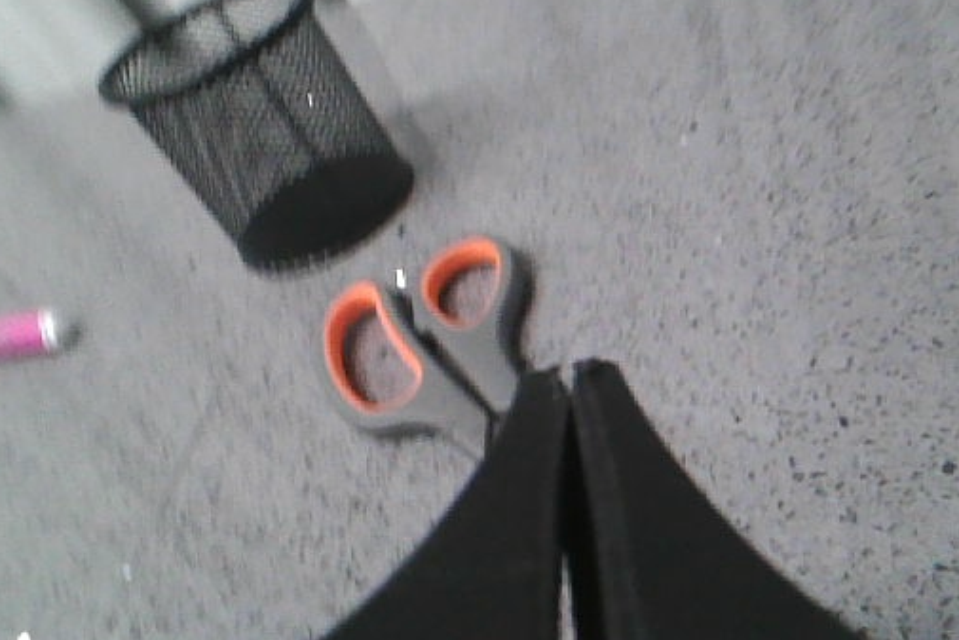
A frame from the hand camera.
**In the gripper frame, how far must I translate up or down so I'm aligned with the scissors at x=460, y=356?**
Down 8.2 centimetres

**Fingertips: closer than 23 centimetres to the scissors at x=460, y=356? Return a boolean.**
True

